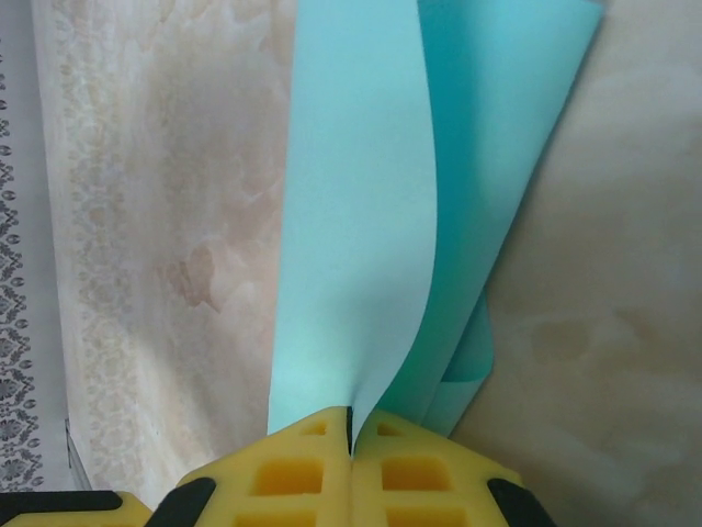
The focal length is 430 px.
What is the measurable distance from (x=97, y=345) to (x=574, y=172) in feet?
1.403

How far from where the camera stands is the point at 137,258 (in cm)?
25.7

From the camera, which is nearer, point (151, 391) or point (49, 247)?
point (151, 391)

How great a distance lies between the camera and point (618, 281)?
6.2cm

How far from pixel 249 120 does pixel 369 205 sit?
0.072 meters

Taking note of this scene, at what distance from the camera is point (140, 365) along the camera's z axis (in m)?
0.274

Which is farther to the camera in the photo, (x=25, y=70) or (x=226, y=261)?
(x=25, y=70)

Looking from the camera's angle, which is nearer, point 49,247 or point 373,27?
point 373,27

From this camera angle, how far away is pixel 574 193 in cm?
6.5

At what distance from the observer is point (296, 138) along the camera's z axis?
0.105 metres

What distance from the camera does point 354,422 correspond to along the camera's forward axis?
8.2 cm

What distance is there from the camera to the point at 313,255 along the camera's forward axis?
0.337ft

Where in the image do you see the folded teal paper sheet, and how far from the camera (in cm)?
[362, 219], 9.0 cm

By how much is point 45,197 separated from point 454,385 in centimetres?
69.6

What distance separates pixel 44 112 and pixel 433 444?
660 millimetres

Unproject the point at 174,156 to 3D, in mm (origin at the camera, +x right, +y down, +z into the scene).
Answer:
(-80, -50, 194)

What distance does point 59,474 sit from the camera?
64.3cm

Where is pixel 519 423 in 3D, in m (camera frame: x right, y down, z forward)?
(0.030, 0.027, 0.075)
